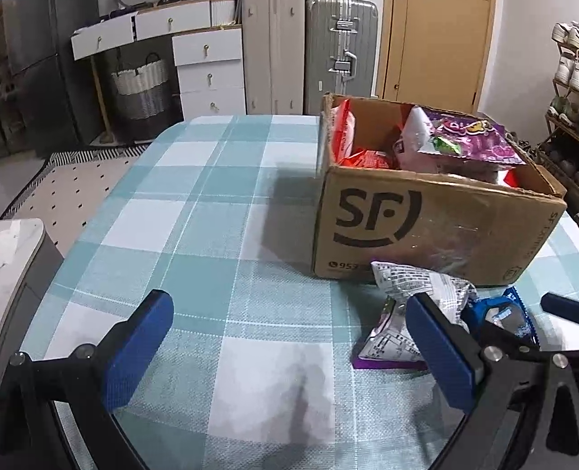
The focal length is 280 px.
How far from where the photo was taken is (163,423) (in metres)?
0.15

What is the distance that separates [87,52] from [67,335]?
188.7cm

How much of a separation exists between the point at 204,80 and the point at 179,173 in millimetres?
1335

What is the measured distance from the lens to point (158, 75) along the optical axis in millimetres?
1386

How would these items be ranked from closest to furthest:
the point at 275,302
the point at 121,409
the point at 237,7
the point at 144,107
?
the point at 121,409
the point at 275,302
the point at 237,7
the point at 144,107

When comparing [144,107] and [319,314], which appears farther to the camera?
[144,107]

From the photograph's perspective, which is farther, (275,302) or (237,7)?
(237,7)

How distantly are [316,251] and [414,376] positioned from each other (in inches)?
5.14

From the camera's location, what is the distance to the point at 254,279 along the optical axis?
0.828ft

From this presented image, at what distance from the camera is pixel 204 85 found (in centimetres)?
141.5

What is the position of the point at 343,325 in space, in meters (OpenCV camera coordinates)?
(0.044, 0.075, 0.219)

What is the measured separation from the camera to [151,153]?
1.417ft

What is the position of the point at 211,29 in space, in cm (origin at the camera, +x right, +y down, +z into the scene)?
(-43.4, -111.9, 118.3)

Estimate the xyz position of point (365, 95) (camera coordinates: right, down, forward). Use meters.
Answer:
(0.451, -0.816, 1.457)

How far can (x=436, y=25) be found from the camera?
1587mm

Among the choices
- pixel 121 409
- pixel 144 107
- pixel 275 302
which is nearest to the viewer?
pixel 121 409

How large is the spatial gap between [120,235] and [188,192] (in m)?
0.11

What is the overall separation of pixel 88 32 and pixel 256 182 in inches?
71.10

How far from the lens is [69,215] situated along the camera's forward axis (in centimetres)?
113.0

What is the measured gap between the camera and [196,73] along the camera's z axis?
1.36m

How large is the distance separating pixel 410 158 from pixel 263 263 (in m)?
0.17

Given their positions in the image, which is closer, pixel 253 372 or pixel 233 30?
pixel 253 372

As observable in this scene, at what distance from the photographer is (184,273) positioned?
254 mm
